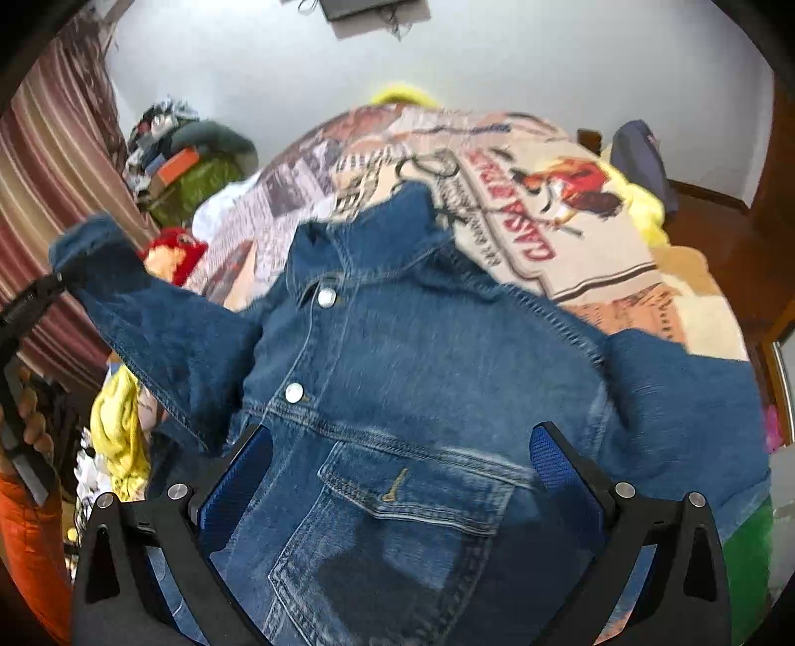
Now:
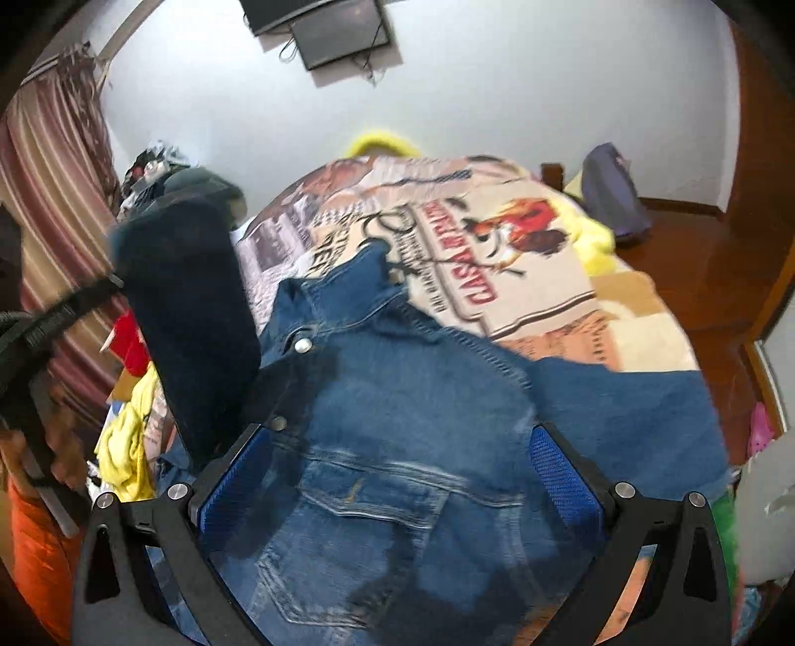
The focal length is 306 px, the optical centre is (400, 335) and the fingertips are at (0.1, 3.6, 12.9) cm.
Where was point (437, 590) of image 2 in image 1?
[504, 610]
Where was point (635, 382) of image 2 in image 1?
[702, 367]
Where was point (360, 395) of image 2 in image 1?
[399, 361]
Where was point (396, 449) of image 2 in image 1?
[447, 431]
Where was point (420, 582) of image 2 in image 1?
[483, 603]
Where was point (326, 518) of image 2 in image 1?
[357, 517]
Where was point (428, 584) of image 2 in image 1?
[493, 604]
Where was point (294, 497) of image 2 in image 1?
[314, 487]
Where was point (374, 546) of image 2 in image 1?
[424, 558]
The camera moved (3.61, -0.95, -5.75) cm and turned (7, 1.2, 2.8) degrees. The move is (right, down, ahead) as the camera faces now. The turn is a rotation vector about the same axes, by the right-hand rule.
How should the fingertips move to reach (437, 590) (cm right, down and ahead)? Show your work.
Same point in image 1: (504, 610)
Lens distortion: too large to triangulate
Estimated depth ≈ 14.5 cm
Right of the camera ≈ 2.4 cm
Down from the camera ≈ 16.4 cm
From the fingertips = (right, down, depth) − fingertips = (2.4, 16.4, 14.5) − (0.1, 3.6, 12.9) = (2.3, 12.8, 1.6) cm
Between the fingers? no
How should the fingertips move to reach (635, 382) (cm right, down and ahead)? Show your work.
Same point in image 1: (702, 367)
Lens distortion: too large to triangulate
Estimated depth ≈ 20.5 cm
Right of the camera ≈ 20.3 cm
Down from the camera ≈ 4.1 cm
From the fingertips = (right, down, depth) − fingertips = (20.3, 4.1, 20.5) − (0.1, 3.6, 12.9) = (20.2, 0.5, 7.6) cm
Between the fingers? no
